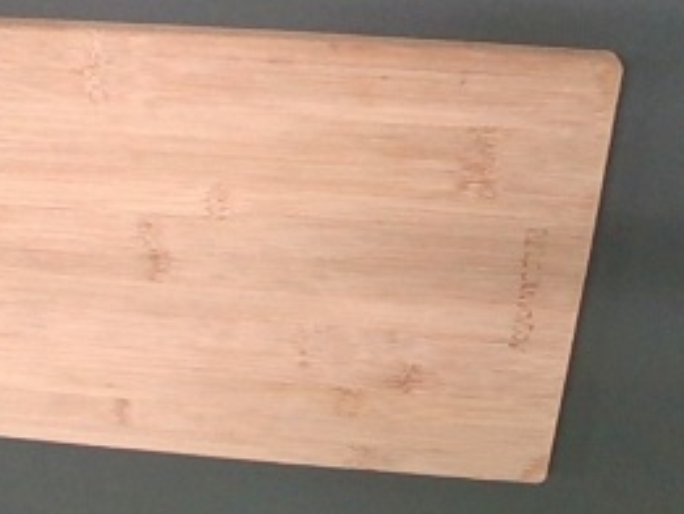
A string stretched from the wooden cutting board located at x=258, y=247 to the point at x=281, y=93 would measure 81 millimetres.
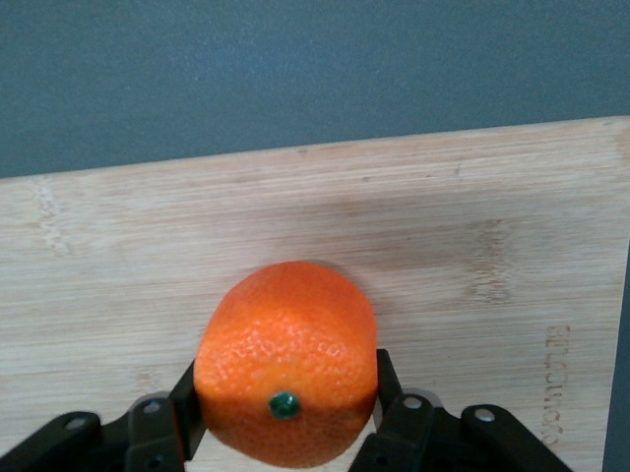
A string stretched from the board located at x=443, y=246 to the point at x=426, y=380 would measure 64 millimetres.
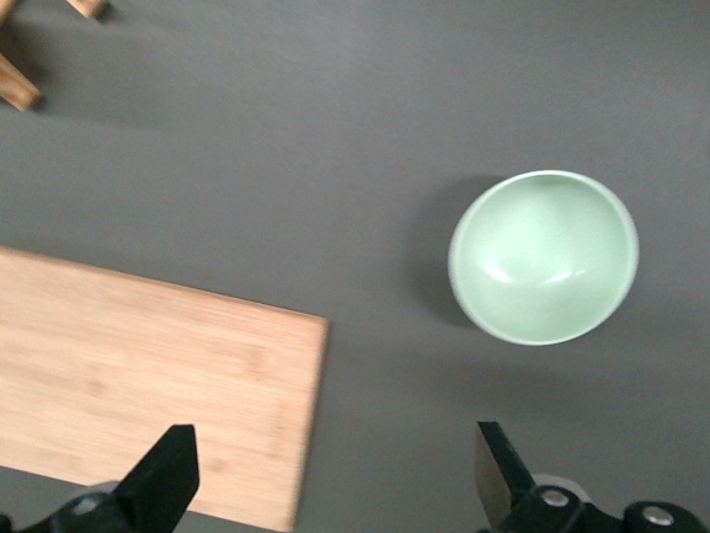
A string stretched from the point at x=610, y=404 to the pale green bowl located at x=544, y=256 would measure 160 millimetres.
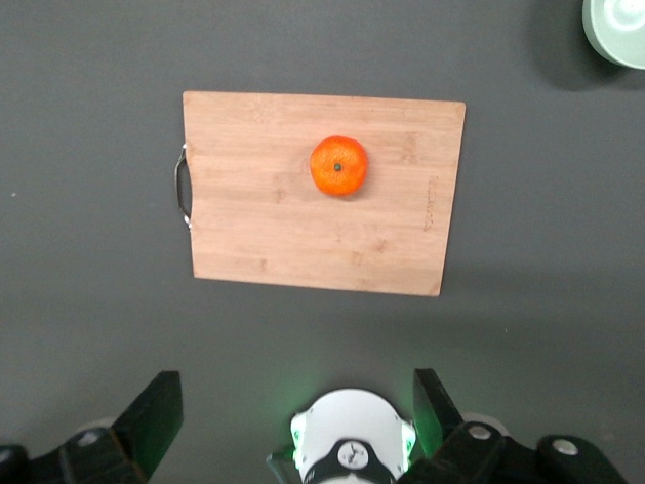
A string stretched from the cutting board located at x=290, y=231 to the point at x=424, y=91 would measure 230 millimetres.
